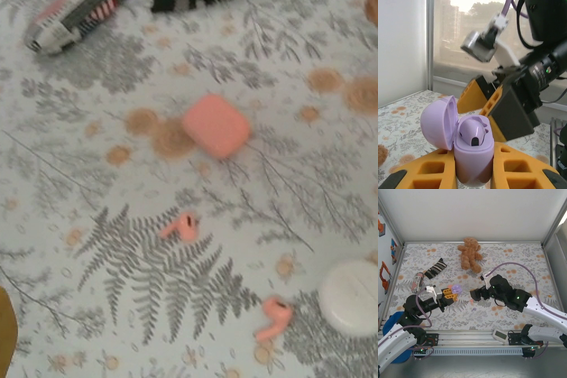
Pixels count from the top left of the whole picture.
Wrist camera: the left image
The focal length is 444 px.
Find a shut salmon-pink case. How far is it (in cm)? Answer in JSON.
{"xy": [217, 126], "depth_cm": 37.3}
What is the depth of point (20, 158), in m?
0.43
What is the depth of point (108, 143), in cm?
41.6
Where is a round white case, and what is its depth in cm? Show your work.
Position in the image: (358, 296)
Opposite edges: (357, 259), (357, 336)
Size in pixels = 336 - 259 = 77 px
Real size ≈ 4.8 cm
Depth = focal length * real size / size in pixels = 444 * 4.8 / 77 = 27.7 cm
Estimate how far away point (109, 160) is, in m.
0.41
